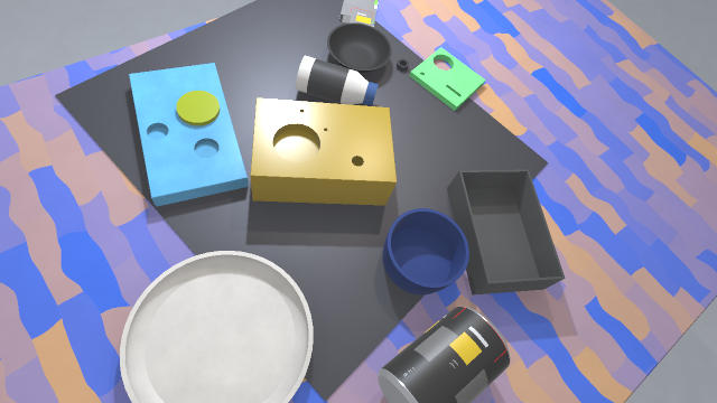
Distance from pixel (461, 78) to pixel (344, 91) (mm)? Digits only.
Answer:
191
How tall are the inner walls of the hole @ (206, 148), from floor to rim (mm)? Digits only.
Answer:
7
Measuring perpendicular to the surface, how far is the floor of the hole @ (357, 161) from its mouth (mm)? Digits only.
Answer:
14
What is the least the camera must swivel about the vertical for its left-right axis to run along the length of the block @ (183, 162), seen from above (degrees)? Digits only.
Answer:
70
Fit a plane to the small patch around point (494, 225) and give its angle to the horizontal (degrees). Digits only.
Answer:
0
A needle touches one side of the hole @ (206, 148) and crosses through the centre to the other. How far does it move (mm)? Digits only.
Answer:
28
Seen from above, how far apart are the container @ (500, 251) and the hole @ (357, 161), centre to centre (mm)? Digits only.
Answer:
187
